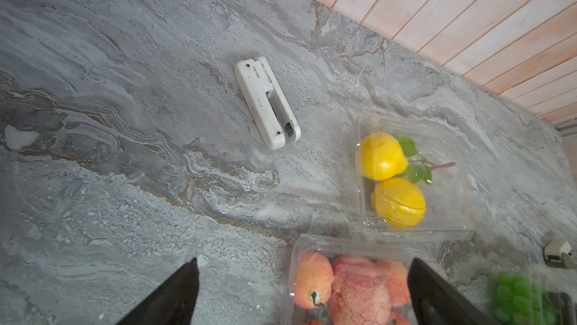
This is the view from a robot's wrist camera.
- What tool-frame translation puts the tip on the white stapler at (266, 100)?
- 4.1 cm left, 2.1 cm up and 17.9 cm forward to get there.
